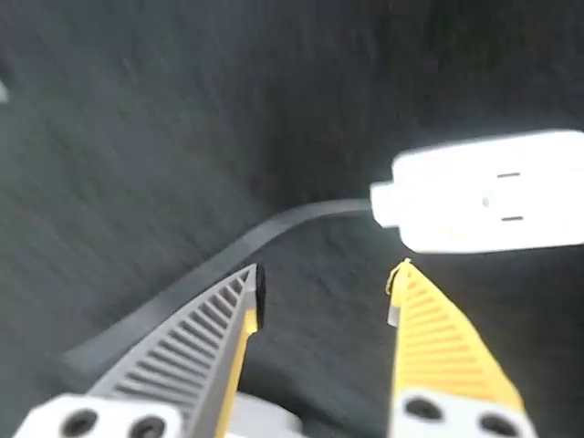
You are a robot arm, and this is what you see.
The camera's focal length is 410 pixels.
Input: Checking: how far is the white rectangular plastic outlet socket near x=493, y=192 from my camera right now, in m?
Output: 0.117m
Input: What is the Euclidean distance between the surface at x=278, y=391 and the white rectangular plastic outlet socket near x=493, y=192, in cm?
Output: 11.2cm
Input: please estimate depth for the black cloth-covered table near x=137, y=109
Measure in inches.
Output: 6.4in
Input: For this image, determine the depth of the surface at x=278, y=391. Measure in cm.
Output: 16.9cm
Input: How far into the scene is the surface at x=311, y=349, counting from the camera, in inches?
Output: 6.4in
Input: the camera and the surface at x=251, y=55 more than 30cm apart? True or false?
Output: false
